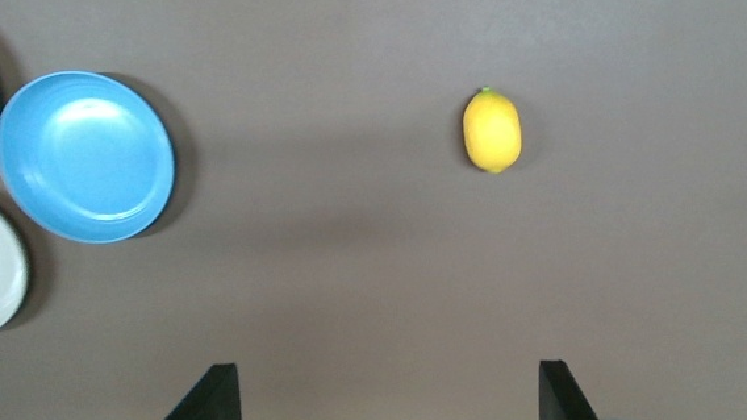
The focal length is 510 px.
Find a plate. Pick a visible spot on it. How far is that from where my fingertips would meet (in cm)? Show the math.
Where the fingertips would meet: pixel (390, 369), depth ≈ 16.4 cm
Plate: pixel (86, 148), depth ≈ 58.0 cm
Ahead = object depth - fingertip depth = 58.0 - 16.4 = 41.6 cm
Right of the fingertips ≈ -37.8 cm
Down from the fingertips ≈ -10.1 cm
Distance = sqrt(ahead^2 + right^2 + down^2) = sqrt(41.6^2 + (-37.8)^2 + (-10.1)^2) = 57.1 cm
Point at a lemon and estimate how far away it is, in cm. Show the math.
Location: (492, 121)
Edges: (491, 90), (491, 171)
Size in pixels = 171 - 90 = 81 px
Real size ≈ 8.6 cm
Depth = focal length * real size / size in pixels = 510 * 8.6 / 81 = 54.1 cm
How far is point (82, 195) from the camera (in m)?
0.59
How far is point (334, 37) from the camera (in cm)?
55.8
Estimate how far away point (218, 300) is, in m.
0.63
